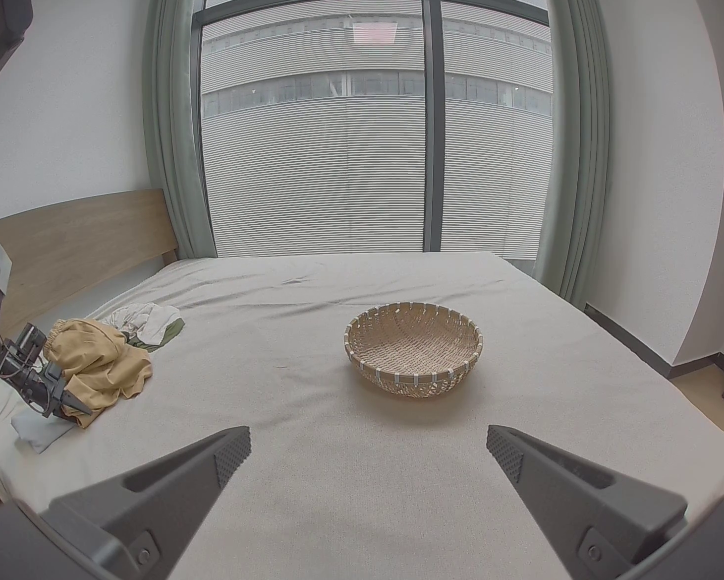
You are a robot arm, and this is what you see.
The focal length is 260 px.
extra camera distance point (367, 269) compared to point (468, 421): 77.0 cm.
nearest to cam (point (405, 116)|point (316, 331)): Point (316, 331).
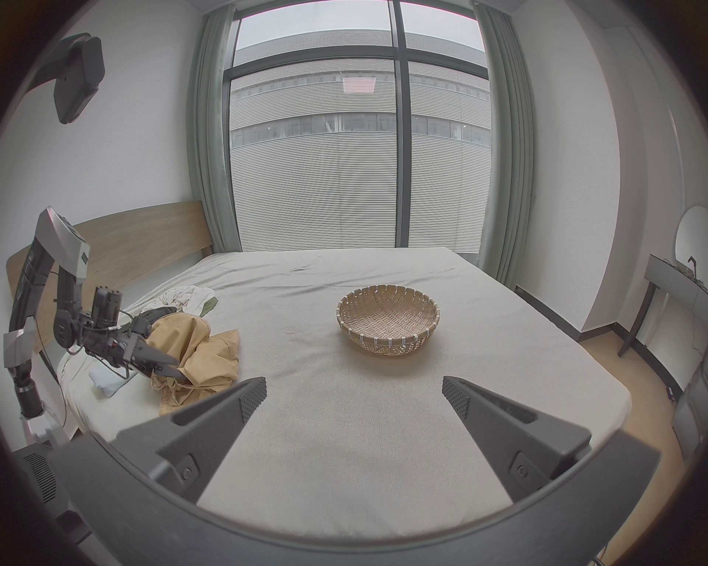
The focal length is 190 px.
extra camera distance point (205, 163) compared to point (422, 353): 66.4 cm.
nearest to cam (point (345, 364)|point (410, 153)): Point (345, 364).
